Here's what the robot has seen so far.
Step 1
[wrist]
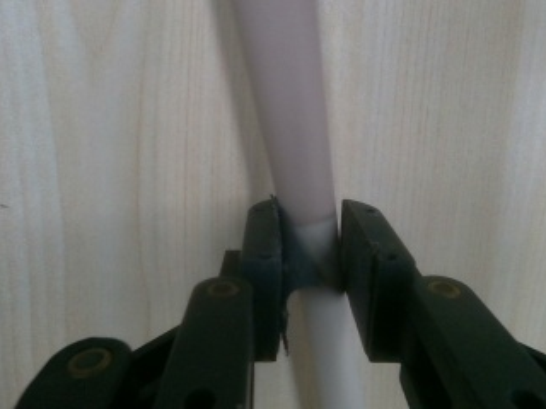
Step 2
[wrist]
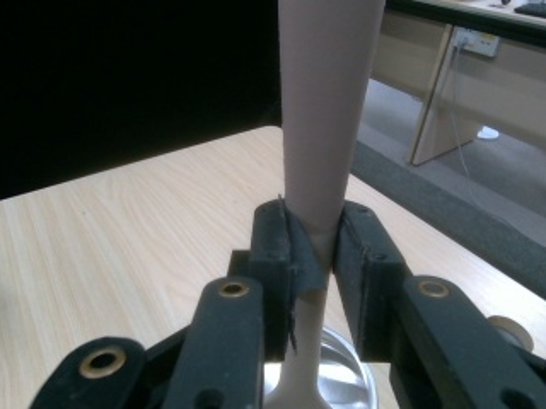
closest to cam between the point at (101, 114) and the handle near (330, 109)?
the handle near (330, 109)
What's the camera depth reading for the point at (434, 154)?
2.184 metres
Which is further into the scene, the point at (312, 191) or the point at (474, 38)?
the point at (474, 38)
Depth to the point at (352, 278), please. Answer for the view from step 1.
0.088 metres
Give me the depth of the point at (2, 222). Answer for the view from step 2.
0.514 metres
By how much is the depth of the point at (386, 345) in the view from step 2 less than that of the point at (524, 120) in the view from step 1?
0.048 metres
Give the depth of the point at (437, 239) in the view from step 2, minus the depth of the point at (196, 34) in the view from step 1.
0.418 metres
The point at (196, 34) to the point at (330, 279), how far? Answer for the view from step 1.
0.074 metres
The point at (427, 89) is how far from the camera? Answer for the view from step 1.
0.116 metres
